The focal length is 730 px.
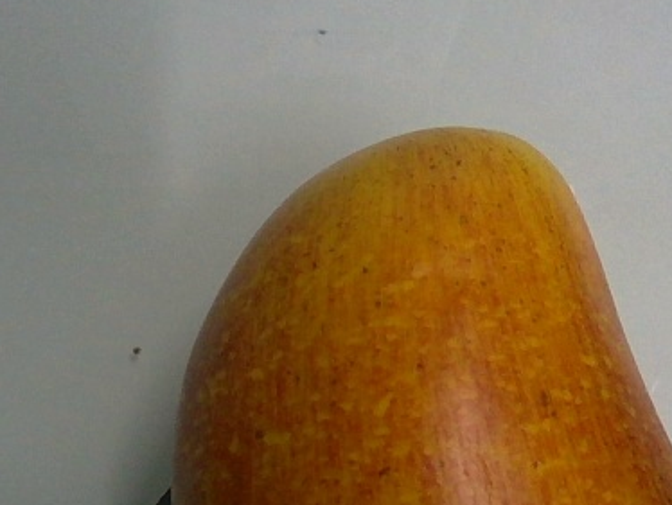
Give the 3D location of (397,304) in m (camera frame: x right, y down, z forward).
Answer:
(0.006, 0.005, 0.066)

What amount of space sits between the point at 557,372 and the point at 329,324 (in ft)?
0.070

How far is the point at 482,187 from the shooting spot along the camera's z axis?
75 mm

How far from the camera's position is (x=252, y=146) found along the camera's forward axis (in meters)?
0.135

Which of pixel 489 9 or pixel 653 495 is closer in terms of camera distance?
pixel 653 495

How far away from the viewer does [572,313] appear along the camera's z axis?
2.75 inches

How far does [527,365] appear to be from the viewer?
0.064 m

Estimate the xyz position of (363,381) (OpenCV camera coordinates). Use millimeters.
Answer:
(2, 11, 62)

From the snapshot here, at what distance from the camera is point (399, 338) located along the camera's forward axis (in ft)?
0.209

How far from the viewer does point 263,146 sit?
0.442 feet

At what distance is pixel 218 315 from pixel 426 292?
0.024m

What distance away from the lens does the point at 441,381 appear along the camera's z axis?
0.061 meters

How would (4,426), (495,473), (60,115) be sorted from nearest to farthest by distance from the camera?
(495,473), (4,426), (60,115)

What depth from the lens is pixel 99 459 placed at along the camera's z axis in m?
0.111

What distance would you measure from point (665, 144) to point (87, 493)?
4.80 inches

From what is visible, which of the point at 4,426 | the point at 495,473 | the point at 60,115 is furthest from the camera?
the point at 60,115

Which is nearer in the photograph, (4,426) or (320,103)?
(4,426)

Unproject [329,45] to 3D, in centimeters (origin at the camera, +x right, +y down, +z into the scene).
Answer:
(-0.1, -3.9, 14.3)

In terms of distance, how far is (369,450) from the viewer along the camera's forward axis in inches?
2.33

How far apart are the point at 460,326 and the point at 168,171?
0.082 m

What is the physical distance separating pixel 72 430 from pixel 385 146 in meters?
0.068

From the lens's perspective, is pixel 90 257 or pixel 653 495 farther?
pixel 90 257
